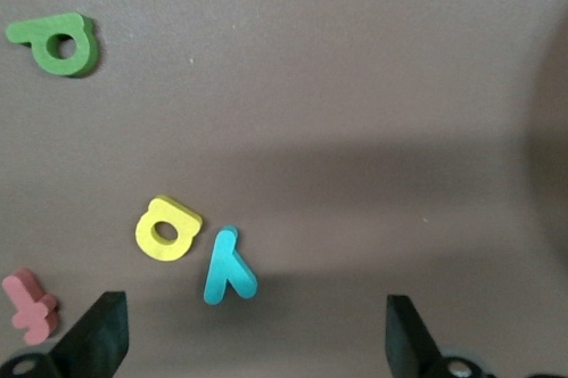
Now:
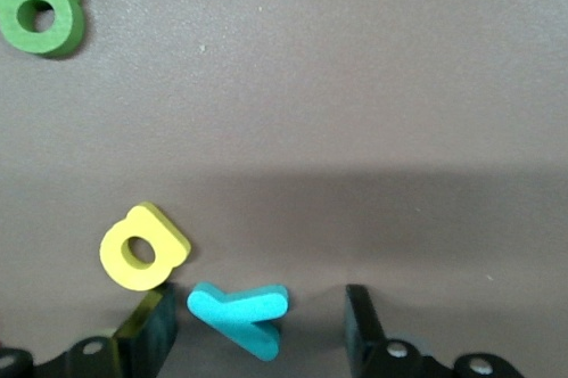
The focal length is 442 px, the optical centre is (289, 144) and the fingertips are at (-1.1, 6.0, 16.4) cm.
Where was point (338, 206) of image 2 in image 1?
[307, 176]
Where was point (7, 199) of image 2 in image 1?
[51, 189]
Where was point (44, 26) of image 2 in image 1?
[68, 53]
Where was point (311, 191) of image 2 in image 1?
[285, 166]
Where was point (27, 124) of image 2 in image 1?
[60, 130]
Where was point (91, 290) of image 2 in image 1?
[130, 261]
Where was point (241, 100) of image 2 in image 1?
[225, 98]
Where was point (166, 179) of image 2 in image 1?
[173, 164]
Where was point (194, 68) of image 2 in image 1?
[186, 77]
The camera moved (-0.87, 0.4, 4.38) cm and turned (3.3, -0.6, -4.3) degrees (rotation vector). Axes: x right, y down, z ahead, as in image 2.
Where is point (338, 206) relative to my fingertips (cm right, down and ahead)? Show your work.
Same point in image 1: (307, 176)
Lens distortion: small
Corrected for the turn = (307, 176) rotated by (-3.3, 0.6, 4.3) degrees = (308, 203)
Parallax in x = 308 - 338 = -30 px
Pixels from centre = 308 - 289 = 19 px
Depth = (focal length * move right - pixels from centre * move ahead) / parallax = (442 * (-0.87) - 19 * 4.38) / (-30) = (-384.54 - 83.22) / (-30) = -467.76 / (-30) = 15.6 cm
Right of the camera = (x - centre x) * depth / focal length = (338 - 289) * 15.6 / 442 = 1.7 cm
Down from the camera = (y - centre y) * depth / focal length = (206 - 144) * 15.6 / 442 = 2.2 cm
Offset = (right, down, depth) - fingertips = (1.7, 2.2, 15.6) - (-1.1, 6.0, 16.4) = (2.8, -3.8, -0.8) cm
Is that point where the fingertips would close? no
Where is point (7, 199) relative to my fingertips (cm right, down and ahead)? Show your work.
Same point in image 1: (51, 189)
Lens distortion: small
Corrected for the turn = (51, 189) rotated by (-3.3, 0.6, 4.3) degrees = (52, 197)
Parallax in x = 52 - 7 = 45 px
Pixels from centre = 52 - 289 = -237 px
Depth = (focal length * move right - pixels from centre * move ahead) / parallax = (442 * (-0.87) - (-237) * 4.38) / 45 = (-384.54 - (-1038.06)) / 45 = 653.52 / 45 = 14.5 cm
Right of the camera = (x - centre x) * depth / focal length = (7 - 289) * 14.5 / 442 = -9.3 cm
Down from the camera = (y - centre y) * depth / focal length = (199 - 144) * 14.5 / 442 = 1.8 cm
Offset = (right, down, depth) - fingertips = (-9.3, 1.8, 14.5) - (-1.1, 6.0, 16.4) = (-8.2, -4.2, -1.9) cm
Is that point where the fingertips would close? no
